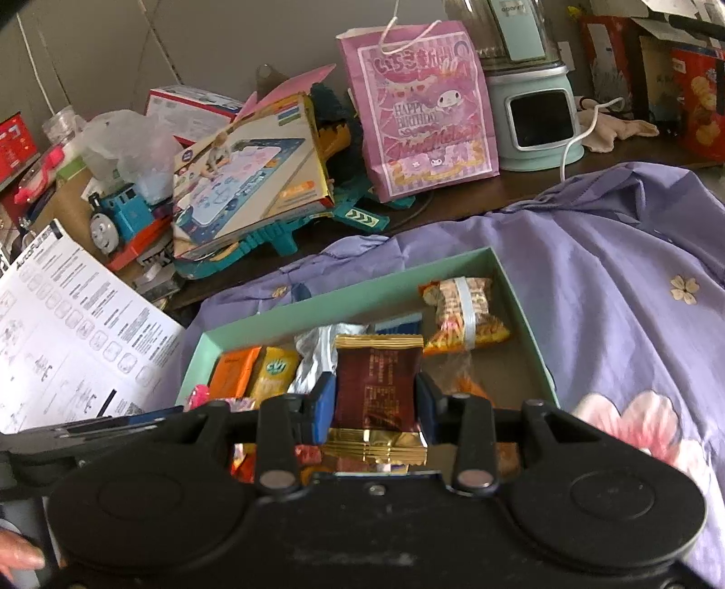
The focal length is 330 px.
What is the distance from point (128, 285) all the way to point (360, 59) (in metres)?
0.72

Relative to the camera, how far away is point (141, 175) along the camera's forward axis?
0.58 m

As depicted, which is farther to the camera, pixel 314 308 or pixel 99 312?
pixel 99 312

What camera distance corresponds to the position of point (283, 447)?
0.216 feet

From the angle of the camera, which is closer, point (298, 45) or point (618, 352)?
point (618, 352)

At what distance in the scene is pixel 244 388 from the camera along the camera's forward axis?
37.5 centimetres

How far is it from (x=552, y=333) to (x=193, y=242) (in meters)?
0.57

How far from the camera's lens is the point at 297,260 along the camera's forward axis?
0.56 m

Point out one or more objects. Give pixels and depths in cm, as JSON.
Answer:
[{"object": "brown snack packet", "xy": [376, 385], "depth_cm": 14.6}, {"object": "mint appliance", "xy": [535, 104], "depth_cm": 42.5}, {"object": "pink gift bag", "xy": [422, 109], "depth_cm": 41.7}, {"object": "orange noodle-like snack", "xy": [465, 315], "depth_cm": 28.8}]

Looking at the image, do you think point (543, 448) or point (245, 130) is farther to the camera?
point (245, 130)

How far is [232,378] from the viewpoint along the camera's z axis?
0.38 meters

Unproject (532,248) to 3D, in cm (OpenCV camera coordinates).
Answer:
(19.0, -6.1, 37.5)

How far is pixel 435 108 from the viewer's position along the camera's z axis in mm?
421

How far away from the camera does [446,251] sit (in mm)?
449

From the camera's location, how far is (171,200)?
66.2 centimetres

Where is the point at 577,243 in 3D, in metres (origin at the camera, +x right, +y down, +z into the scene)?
(0.249, -0.069, 0.358)

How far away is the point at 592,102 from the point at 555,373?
65.6 cm

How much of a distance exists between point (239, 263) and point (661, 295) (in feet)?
2.27
